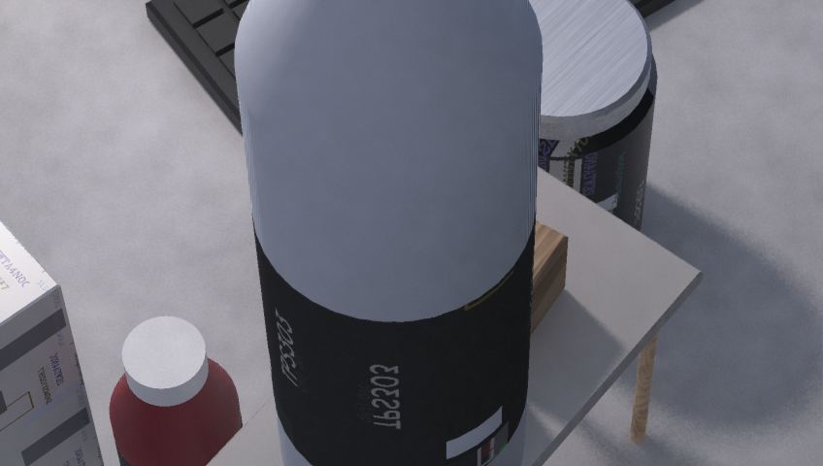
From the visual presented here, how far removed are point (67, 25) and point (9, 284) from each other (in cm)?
27.5

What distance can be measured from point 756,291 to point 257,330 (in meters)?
0.210

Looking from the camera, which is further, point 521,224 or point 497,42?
point 521,224

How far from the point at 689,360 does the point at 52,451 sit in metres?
0.266

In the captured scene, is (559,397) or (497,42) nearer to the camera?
(497,42)

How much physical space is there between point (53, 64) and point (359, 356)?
410 millimetres

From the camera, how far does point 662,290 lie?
97.7 cm

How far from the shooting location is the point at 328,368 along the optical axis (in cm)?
82.6

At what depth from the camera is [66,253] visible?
1.124 m

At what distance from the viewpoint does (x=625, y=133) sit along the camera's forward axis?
1026mm

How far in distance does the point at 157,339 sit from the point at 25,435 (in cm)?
8.3

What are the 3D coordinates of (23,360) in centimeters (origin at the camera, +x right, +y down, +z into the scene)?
(-14.1, 4.6, 95.7)

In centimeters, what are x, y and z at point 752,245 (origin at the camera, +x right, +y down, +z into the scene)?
(14.5, 0.5, 112.1)

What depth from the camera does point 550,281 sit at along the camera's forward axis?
0.955 meters

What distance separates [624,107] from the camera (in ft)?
3.330

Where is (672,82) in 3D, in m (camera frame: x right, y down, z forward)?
(0.116, -0.067, 1.168)

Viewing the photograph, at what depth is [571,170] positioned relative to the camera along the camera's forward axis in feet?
3.377

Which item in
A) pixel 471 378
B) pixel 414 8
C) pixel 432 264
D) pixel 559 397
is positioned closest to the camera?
pixel 414 8

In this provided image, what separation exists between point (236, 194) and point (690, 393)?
21.5 cm

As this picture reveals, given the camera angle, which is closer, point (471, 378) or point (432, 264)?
point (432, 264)

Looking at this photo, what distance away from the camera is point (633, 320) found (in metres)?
0.970

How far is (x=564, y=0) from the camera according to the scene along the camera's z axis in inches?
40.82

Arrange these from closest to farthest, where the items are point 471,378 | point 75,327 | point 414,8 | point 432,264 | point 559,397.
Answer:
point 414,8 → point 432,264 → point 471,378 → point 559,397 → point 75,327
